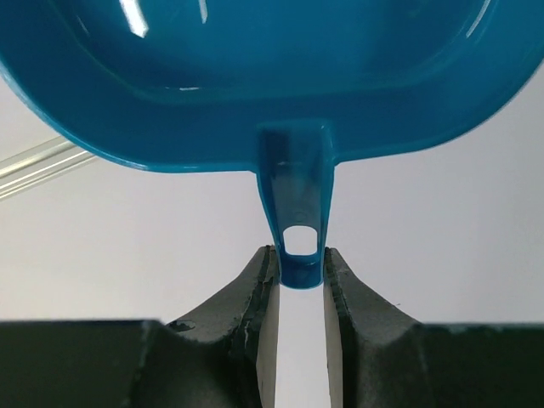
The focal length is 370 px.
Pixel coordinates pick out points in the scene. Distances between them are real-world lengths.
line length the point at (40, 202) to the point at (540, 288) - 0.594 meters
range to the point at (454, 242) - 0.398 meters
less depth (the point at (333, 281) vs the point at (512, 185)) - the point at (333, 281)
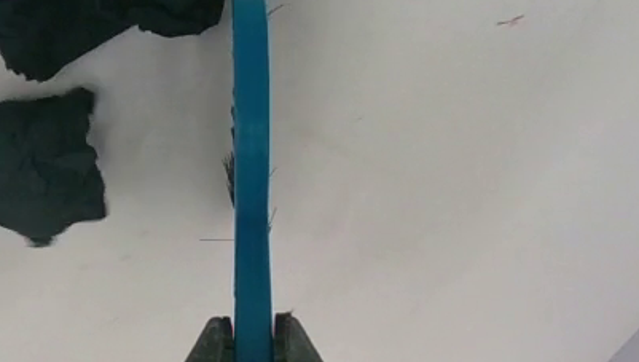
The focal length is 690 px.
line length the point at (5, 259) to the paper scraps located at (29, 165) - 0.045 meters
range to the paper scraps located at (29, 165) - 0.206 meters
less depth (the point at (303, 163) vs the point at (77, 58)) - the point at (77, 58)
